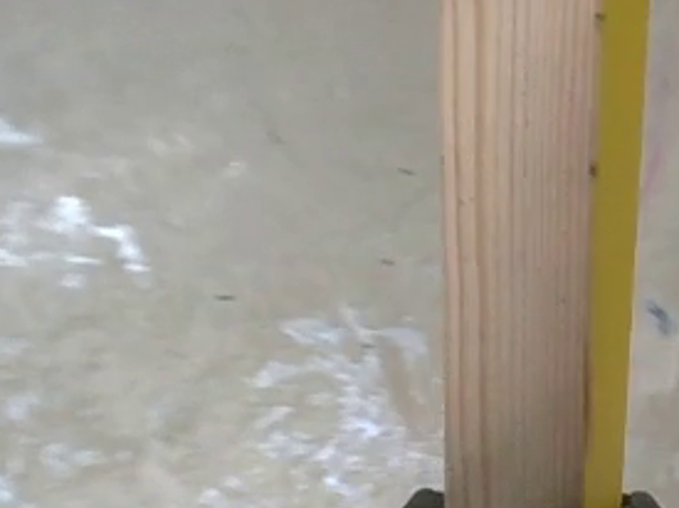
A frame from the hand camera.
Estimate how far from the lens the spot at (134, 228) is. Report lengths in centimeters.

21.4

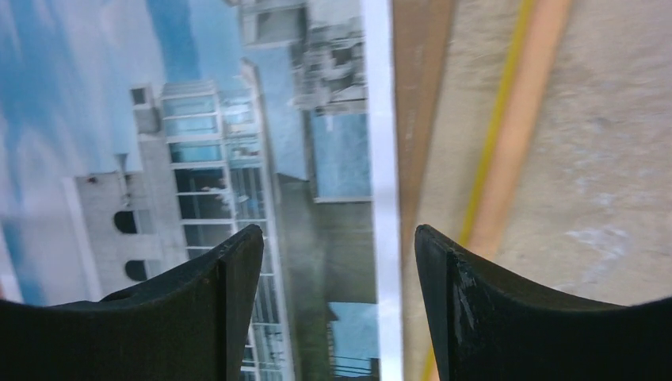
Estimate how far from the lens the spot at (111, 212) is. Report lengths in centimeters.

22.7

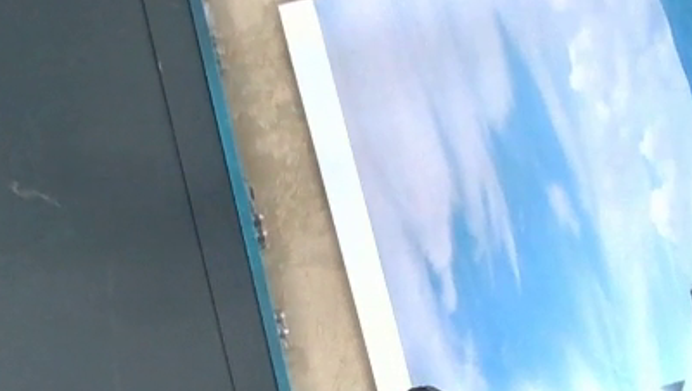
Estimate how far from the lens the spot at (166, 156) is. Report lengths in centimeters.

25.9

